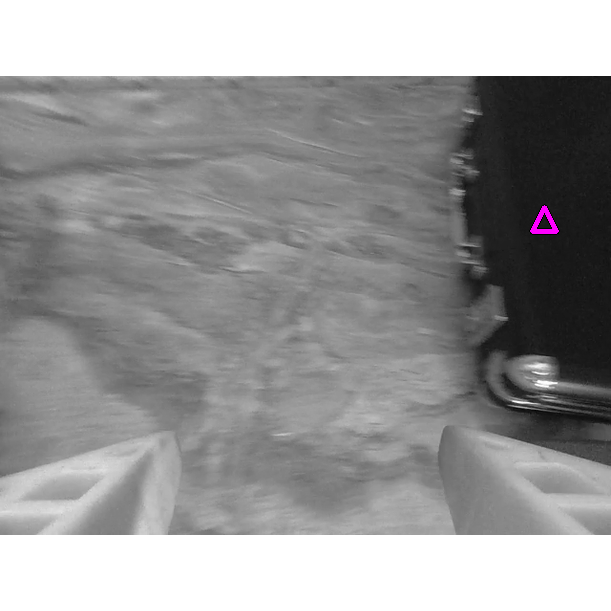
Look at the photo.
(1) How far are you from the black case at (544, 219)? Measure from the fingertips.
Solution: 22.6 centimeters
